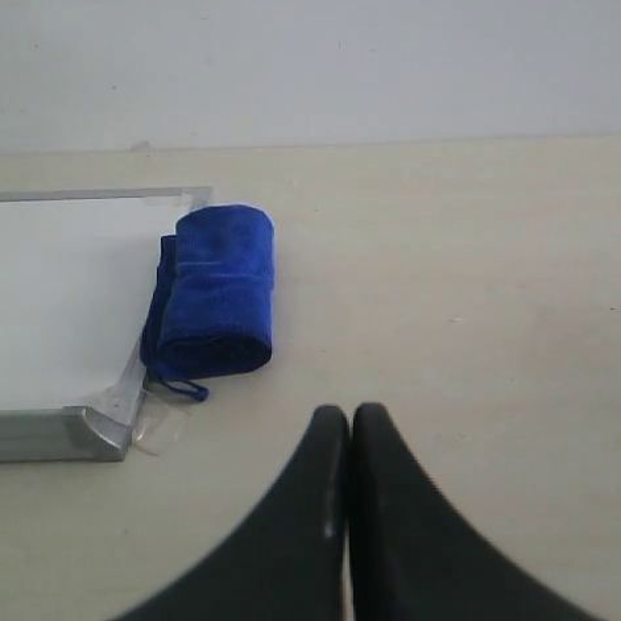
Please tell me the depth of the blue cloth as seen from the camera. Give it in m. The depth is 0.396 m.
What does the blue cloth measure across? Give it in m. I'd say 0.080 m.
